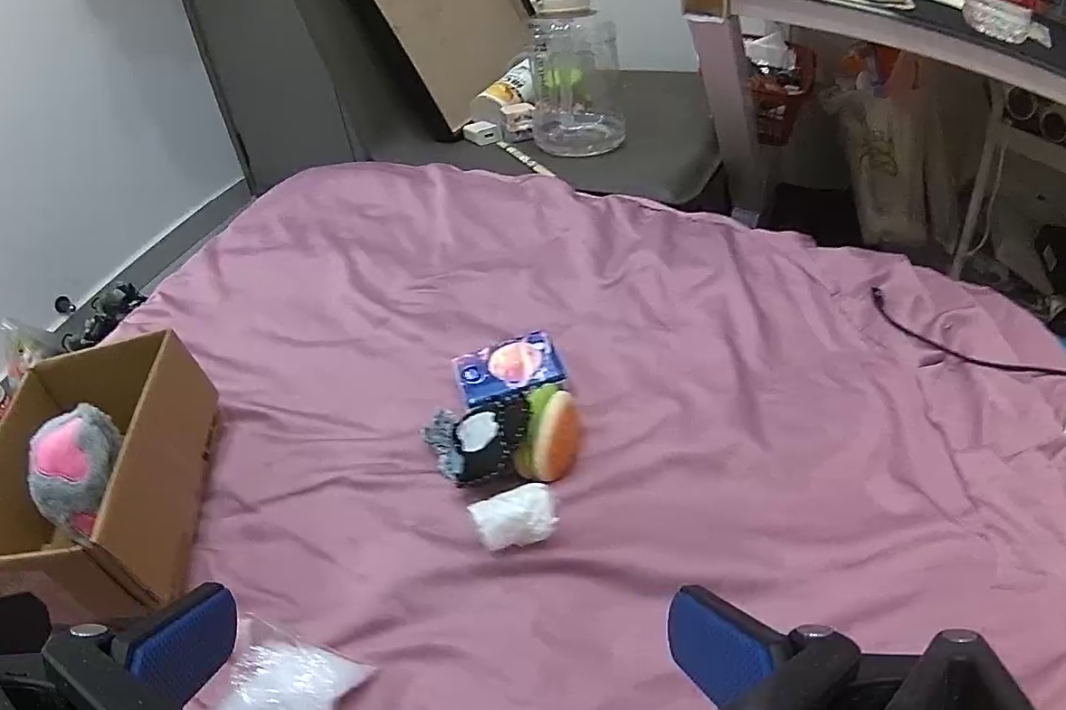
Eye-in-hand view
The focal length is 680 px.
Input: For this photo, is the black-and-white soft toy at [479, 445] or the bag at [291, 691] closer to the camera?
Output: bag
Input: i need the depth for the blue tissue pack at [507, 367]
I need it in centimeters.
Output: 47.4
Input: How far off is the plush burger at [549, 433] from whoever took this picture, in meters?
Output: 0.401
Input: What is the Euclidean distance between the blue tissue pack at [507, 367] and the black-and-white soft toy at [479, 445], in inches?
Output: 3.4
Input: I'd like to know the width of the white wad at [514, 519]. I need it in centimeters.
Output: 4.6
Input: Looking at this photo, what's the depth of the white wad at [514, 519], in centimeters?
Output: 36.1
